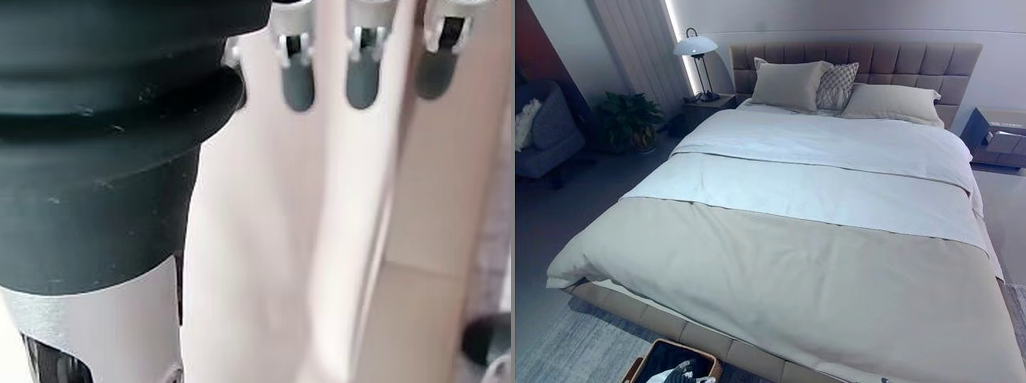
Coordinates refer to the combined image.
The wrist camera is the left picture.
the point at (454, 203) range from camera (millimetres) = 371
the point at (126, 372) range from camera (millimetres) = 69
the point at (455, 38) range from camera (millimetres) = 158
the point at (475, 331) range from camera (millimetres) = 547
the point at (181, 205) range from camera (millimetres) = 65
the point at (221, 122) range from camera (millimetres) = 64
